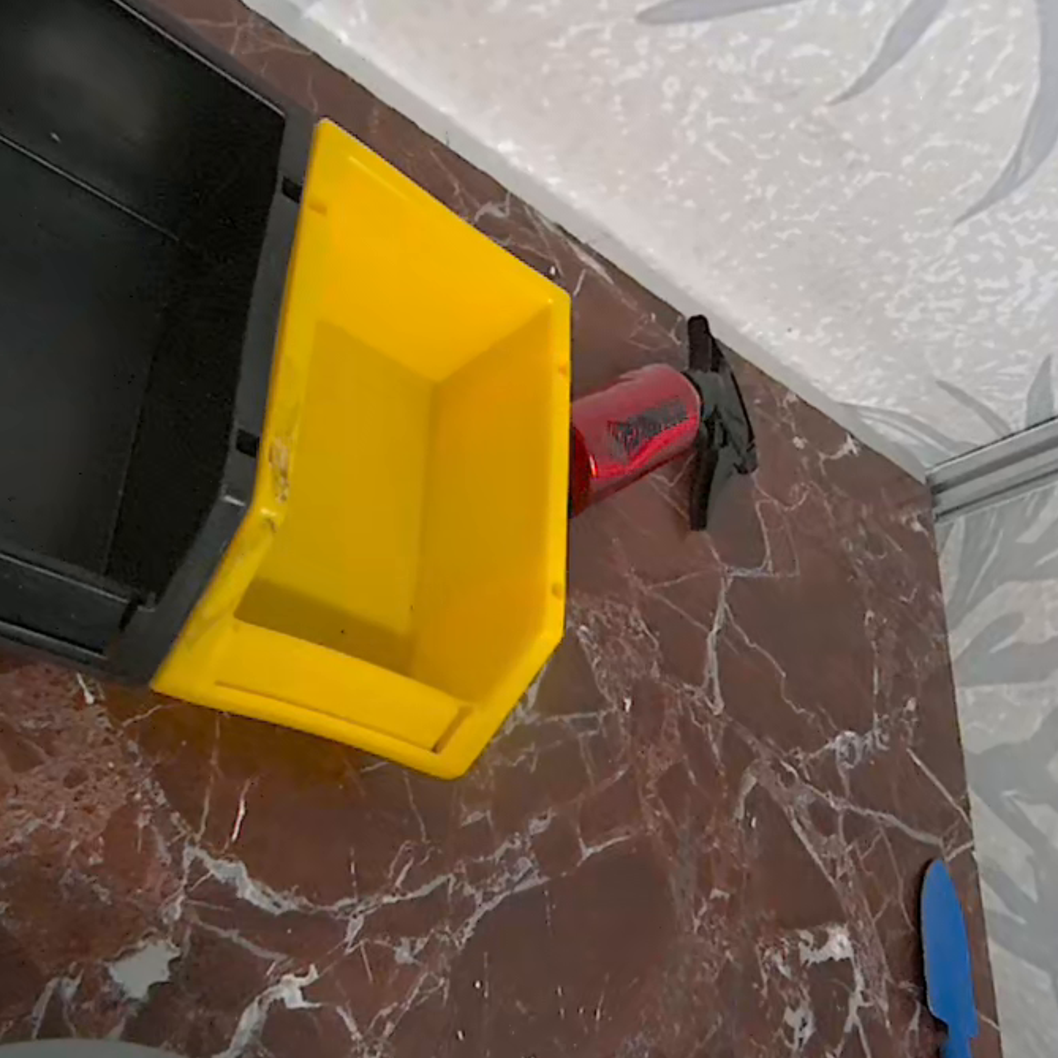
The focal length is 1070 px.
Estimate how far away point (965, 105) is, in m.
0.559
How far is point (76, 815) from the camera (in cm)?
32.3
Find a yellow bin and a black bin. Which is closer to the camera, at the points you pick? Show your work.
Yellow bin: at (394, 470), depth ~ 44.2 cm
Black bin: at (15, 304), depth ~ 34.9 cm
Compare the depths: 34.9 < 44.2
Closer: black bin
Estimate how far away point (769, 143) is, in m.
0.581
